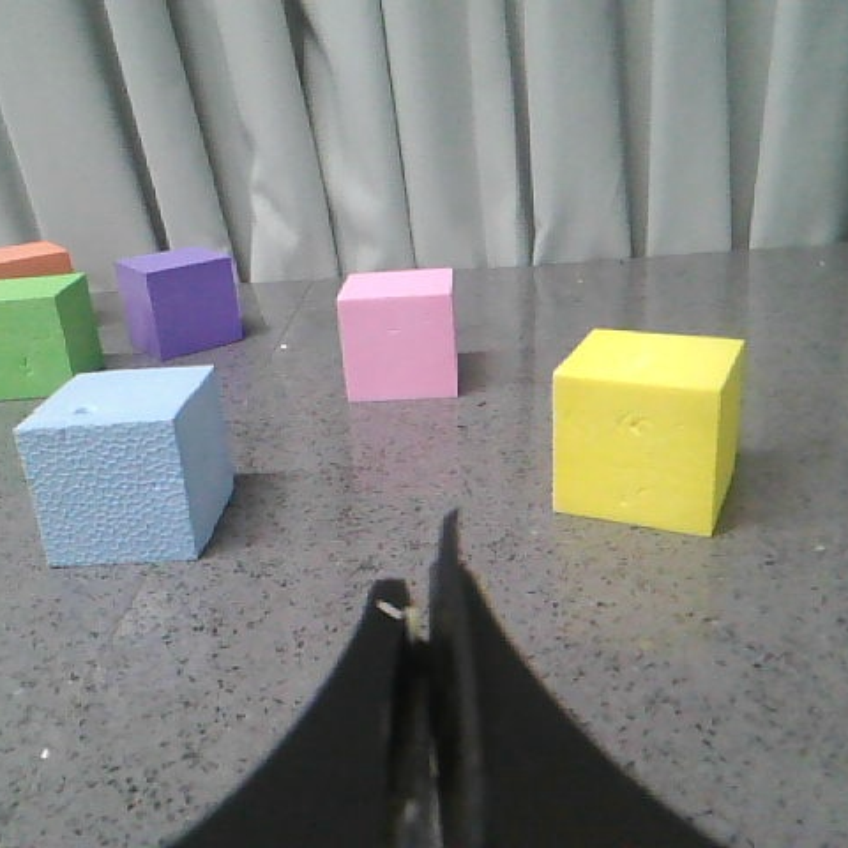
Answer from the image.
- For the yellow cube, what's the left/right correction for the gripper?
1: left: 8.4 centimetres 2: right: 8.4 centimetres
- 2
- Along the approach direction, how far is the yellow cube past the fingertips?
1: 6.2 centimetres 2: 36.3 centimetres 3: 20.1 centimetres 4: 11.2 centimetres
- 3
